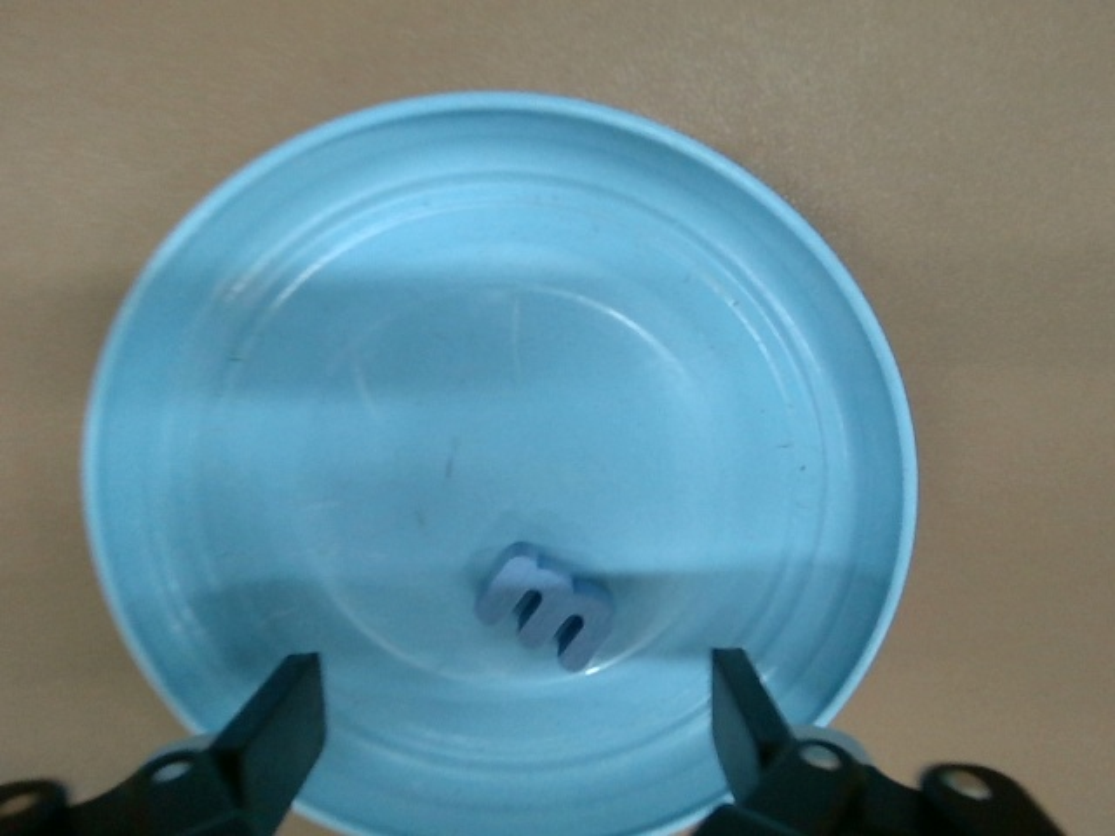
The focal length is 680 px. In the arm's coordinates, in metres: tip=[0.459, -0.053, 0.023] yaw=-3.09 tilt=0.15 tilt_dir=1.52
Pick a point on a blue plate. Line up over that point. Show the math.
Blue plate: at (462, 326)
Going straight down, the gripper lands at: (521, 624)
Error right in the image ≈ -0.013 m
Error up in the image ≈ 0.079 m
Image right, in the arm's axes = (cos(yaw), sin(yaw)) = (cos(-3.09), sin(-3.09)) = (-0.999, -0.052)
Image up, in the arm's axes = (-sin(yaw), cos(yaw)) = (0.052, -0.999)
Move = error right × image right + error up × image up = -0.013 × (-0.999, -0.052) + 0.079 × (0.052, -0.999) = (0.017, -0.078) m
Target = tip + move = (0.459, -0.053) + (0.017, -0.078) = (0.476, -0.131) m
Distance to move = √(0.017² + (-0.078)²) = 0.080 m
Lined up before moving (within 0.02 m)? 0.080 ≥ 0.02, so no
